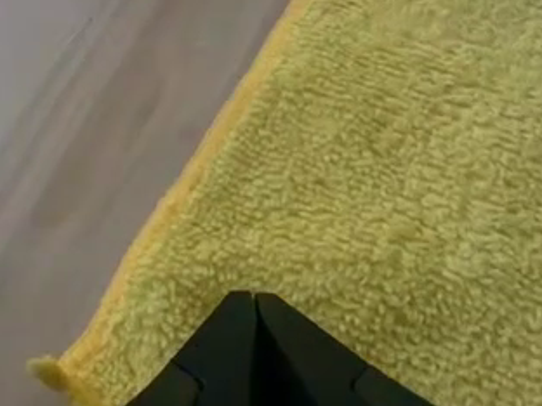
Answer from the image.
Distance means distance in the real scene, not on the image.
how far between the spot at <266, 4> and the spot at <207, 47>
Answer:
It's about 0.8 in.
how far between the spot at <516, 236> and the spot at <405, 340>
Answer:
It's about 1.2 in.
how far between the spot at <117, 4> and the spot at <452, 85>
Answer:
It's about 3.3 in.
What depth would a depth sensor at the camera report for the spot at <516, 236>?
Answer:
Its depth is about 4.5 in.
Could you figure out which of the spot at <405, 340> and the spot at <452, 85> is farther away?
Answer:
That's the spot at <452, 85>.
Would the spot at <207, 47> be more than 10 in from the camera in this shot? (Y/N)
Answer:
N
How far is the spot at <449, 207> from me, looking through this camera?
Answer:
About 4.6 in from the camera.
From the camera, how far is the spot at <117, 4>?
Answer:
Approximately 5.7 in.
